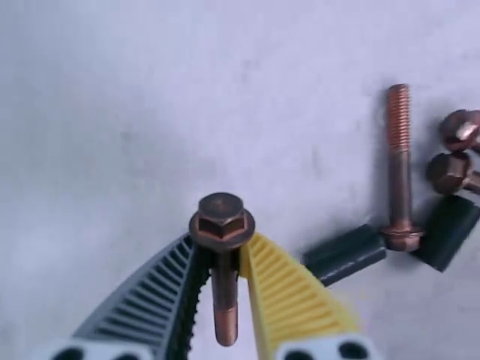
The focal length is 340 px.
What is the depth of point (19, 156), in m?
0.162
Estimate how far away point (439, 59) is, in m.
0.163
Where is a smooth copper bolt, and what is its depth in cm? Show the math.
Position in the image: (402, 235)
Edges: (388, 89), (403, 250)
Size in the image = sqrt((403 - 388)**2 + (250 - 89)**2) = 162 px
True size ~ 7.7 cm
Depth = focal length * true size / size in the image = 340 * 7.7 / 162 = 16.2 cm
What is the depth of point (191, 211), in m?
0.165
